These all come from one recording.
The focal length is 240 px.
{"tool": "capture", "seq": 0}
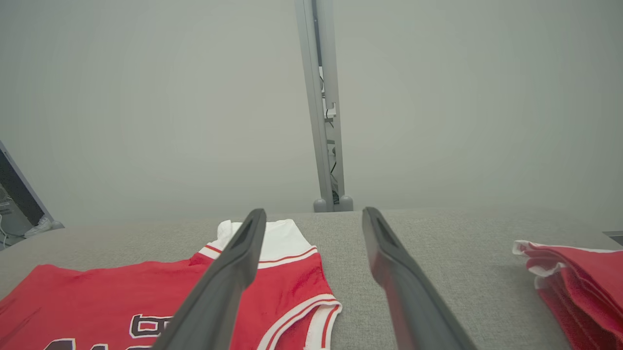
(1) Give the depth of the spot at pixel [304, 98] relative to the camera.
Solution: Somewhere near 23.5 inches.
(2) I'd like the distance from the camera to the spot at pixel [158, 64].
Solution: 23.2 inches from the camera.
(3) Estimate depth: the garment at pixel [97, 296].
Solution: The depth is 11.1 inches.
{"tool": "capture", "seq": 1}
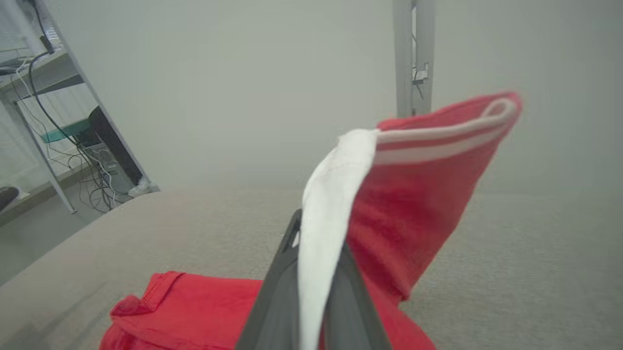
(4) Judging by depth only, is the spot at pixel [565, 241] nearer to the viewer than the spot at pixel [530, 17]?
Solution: yes
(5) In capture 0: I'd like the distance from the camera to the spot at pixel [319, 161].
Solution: It's 26.0 inches away.
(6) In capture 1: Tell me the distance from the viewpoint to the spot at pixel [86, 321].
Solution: Approximately 11.0 inches.
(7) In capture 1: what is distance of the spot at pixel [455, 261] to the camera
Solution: Close to 9.4 inches.
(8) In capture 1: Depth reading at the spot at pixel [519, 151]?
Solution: Roughly 20.2 inches.
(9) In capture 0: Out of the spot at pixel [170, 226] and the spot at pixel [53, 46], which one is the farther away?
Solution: The spot at pixel [53, 46], I'd say.
